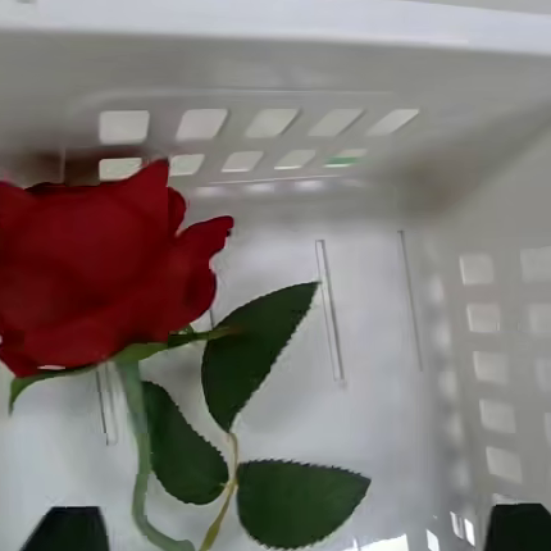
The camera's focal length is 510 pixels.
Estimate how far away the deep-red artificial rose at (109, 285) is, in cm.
15.8
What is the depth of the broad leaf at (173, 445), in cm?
20.8
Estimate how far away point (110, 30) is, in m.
0.11
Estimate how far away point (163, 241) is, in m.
0.16
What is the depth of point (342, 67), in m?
0.15
